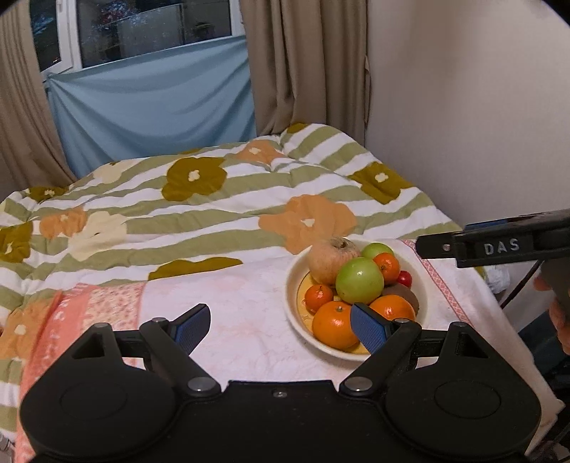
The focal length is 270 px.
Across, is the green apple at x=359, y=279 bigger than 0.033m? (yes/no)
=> yes
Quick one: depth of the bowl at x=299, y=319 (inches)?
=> Looks like 12.6in.
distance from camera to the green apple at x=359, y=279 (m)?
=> That's 0.281m.
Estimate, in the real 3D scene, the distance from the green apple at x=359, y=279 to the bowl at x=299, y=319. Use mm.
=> Around 91mm.
